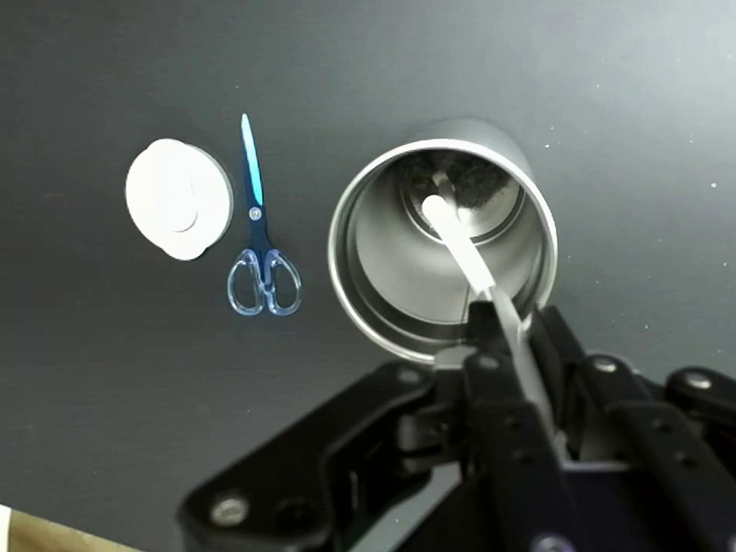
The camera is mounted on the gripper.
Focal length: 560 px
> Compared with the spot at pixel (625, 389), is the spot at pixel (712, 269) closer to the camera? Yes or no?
No.
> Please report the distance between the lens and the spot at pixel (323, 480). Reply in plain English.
Around 9.1 centimetres.
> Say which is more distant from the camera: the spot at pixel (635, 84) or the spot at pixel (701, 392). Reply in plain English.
Farther: the spot at pixel (635, 84)
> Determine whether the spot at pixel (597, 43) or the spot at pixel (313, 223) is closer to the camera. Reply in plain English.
The spot at pixel (597, 43) is in front.
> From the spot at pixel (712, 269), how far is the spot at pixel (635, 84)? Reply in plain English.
I get 14.7 centimetres.
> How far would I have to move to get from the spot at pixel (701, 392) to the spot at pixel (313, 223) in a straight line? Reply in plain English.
Roughly 36.7 centimetres.
